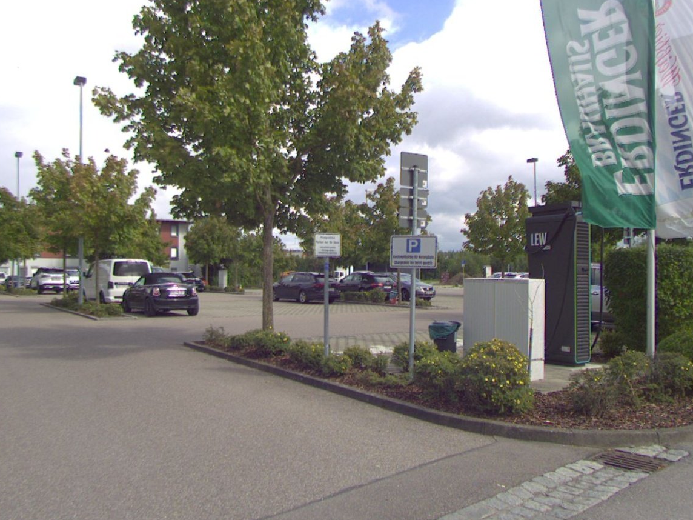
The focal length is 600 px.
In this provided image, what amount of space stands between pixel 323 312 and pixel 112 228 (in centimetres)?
761

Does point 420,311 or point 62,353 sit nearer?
point 62,353

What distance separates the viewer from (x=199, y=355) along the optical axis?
33.0 ft

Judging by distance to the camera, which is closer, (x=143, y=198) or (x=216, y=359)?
(x=216, y=359)

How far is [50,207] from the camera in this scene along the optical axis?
946 inches

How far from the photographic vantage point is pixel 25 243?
32620 millimetres

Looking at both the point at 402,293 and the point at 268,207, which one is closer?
the point at 268,207

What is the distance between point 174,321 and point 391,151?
9028mm

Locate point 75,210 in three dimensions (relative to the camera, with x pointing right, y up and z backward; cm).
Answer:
(-861, 151, -1854)

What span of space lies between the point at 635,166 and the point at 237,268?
6798 cm

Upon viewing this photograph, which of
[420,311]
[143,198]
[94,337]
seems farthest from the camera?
[420,311]

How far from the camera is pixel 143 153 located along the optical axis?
9.48 m

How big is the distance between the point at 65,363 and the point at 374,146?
5986mm

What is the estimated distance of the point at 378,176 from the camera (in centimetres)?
1094

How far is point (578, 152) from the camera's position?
8.62m

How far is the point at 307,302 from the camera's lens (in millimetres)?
27408

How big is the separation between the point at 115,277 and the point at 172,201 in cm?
1240

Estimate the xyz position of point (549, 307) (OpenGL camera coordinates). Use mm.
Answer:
(3043, -692, -9318)

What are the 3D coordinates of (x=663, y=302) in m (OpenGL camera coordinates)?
(4.67, -0.61, -9.26)

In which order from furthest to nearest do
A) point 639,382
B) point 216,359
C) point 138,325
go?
point 138,325, point 216,359, point 639,382

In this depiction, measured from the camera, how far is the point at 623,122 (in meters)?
8.59

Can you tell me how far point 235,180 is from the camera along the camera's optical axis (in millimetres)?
9306

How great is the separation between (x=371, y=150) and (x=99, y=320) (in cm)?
1023
